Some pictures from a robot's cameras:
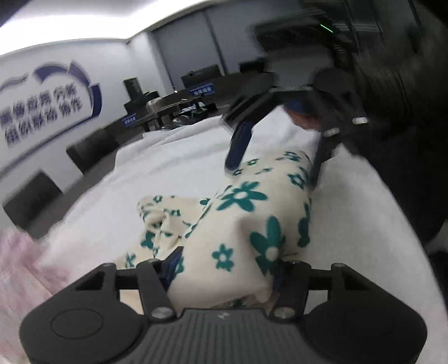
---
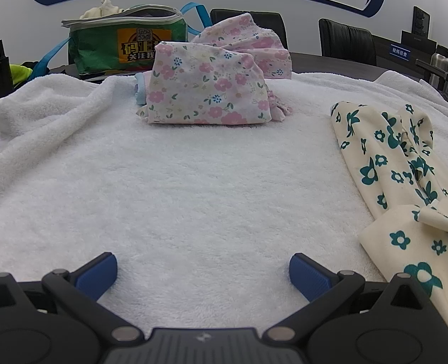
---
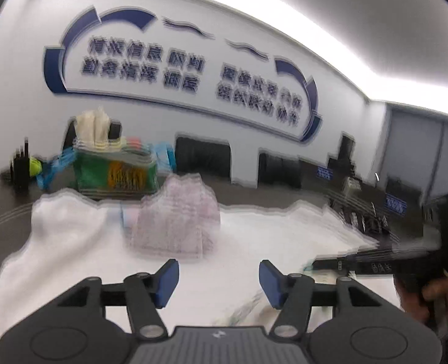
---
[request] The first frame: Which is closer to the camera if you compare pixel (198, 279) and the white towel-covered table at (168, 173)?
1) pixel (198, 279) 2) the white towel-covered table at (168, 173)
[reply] 1)
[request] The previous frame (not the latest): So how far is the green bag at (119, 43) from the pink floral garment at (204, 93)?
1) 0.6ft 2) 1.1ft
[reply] 2)
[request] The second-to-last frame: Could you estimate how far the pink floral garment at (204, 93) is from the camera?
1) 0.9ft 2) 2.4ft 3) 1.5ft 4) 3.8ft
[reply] 1)
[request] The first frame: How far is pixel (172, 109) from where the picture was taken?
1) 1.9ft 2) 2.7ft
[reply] 2)
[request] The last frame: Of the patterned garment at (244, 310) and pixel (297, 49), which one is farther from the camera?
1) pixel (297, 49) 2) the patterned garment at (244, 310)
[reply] 1)
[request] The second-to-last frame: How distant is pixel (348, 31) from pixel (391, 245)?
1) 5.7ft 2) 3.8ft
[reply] 1)
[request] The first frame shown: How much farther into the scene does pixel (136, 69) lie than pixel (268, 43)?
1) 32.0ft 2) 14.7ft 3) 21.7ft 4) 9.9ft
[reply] 4)
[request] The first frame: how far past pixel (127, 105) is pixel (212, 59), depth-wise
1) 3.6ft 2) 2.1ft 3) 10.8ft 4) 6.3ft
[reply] 2)
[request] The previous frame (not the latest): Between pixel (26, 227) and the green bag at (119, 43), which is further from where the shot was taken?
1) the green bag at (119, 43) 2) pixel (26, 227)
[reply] 1)
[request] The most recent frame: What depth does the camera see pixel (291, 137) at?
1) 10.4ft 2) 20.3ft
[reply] 1)
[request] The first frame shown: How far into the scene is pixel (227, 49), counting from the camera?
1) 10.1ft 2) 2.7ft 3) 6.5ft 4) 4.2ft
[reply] 1)
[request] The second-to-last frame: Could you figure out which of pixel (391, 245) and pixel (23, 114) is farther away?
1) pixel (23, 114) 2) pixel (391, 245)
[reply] 1)
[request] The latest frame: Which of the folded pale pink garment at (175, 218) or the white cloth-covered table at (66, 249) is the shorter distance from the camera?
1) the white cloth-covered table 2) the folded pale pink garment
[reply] 1)
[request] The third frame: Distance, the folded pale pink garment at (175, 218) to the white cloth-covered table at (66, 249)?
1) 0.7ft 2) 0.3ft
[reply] 1)
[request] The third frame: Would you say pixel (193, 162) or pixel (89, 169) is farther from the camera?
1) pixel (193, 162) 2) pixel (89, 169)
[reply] 1)
